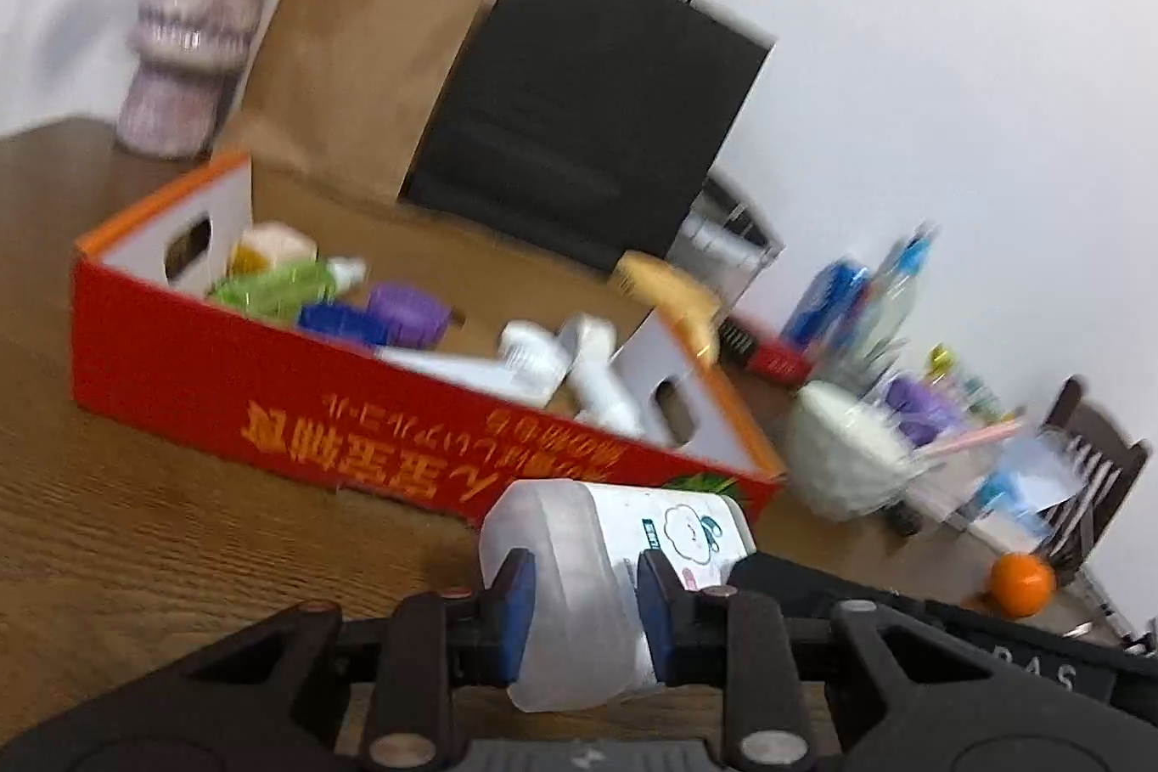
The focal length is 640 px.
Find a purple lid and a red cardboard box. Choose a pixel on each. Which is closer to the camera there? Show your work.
Purple lid: at (412, 316), depth ~ 38.7 cm
Red cardboard box: at (166, 362), depth ~ 20.7 cm
Comparison: 20.7 < 38.7
Closer to the camera: red cardboard box
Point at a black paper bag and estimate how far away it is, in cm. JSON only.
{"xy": [595, 93], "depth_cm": 53.0}
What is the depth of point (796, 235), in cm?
75.1
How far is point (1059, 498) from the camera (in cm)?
60.9
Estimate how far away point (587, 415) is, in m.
0.41
